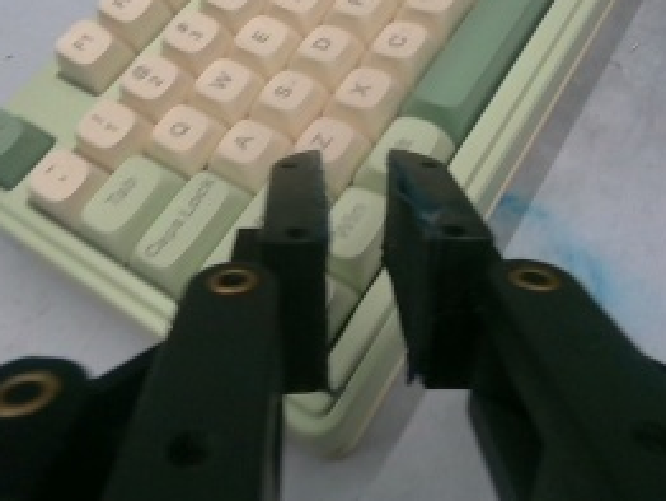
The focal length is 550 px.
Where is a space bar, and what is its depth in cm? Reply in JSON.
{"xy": [458, 85], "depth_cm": 14.2}
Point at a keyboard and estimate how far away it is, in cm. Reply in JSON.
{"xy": [349, 44], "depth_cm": 15.4}
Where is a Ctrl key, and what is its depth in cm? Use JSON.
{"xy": [6, 143], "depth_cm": 15.2}
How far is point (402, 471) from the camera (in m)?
0.128
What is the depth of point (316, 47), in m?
0.156
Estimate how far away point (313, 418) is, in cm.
11.8
